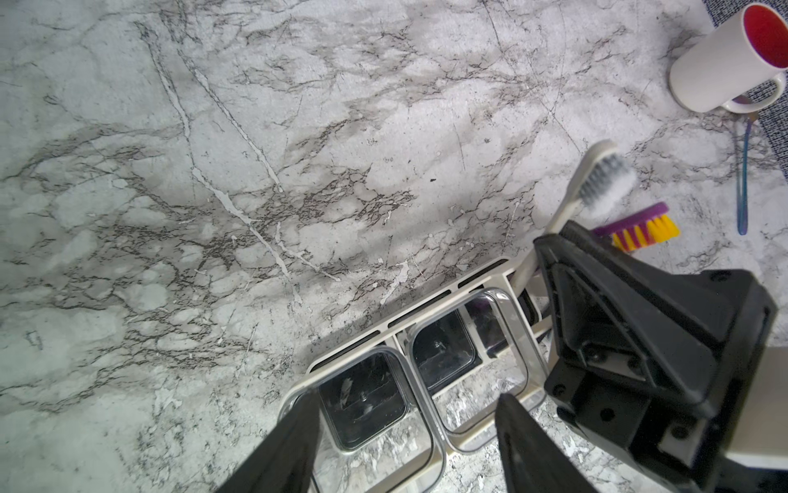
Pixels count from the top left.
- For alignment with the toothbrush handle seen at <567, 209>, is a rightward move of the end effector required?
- Yes.
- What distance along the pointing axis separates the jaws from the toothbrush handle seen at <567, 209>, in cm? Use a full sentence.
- In the gripper's forward direction, the gap from the tips to the toothbrush handle seen at <567, 209> measures 6.1 cm.
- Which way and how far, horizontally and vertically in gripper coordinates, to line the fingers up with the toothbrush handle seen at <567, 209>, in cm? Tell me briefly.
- Shift 7.7 cm right and 4.6 cm up.
